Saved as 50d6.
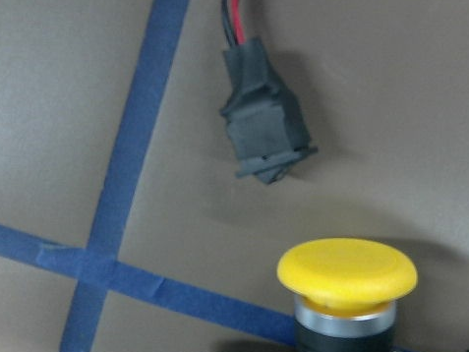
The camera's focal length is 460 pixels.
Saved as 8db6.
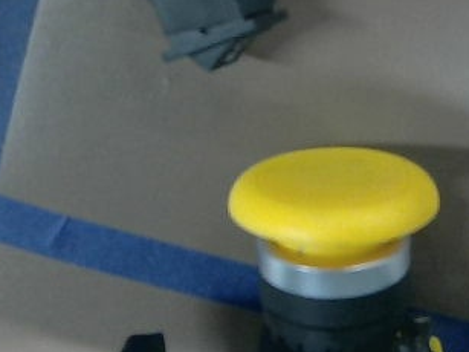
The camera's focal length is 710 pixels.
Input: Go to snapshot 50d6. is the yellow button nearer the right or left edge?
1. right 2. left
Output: 1
